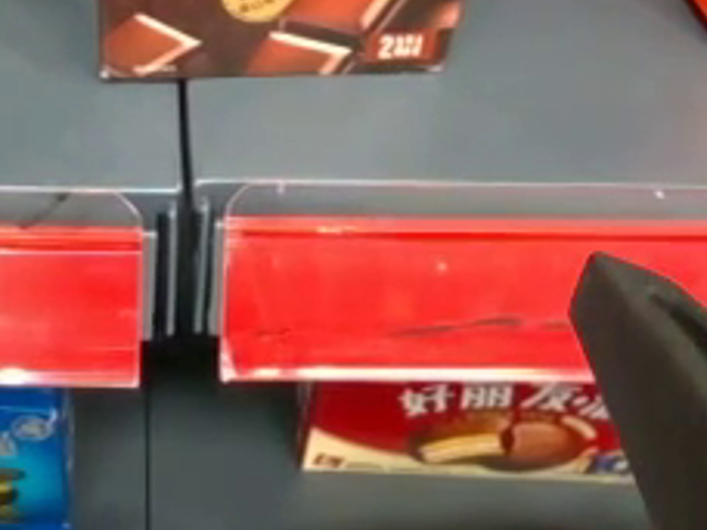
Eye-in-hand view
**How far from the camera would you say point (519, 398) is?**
63.0 cm

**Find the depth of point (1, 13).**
27.5 cm

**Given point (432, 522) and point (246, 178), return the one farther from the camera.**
point (432, 522)

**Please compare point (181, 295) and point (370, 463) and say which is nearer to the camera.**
point (181, 295)

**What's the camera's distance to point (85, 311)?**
23.6 cm

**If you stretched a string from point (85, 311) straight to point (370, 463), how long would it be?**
44.3 cm

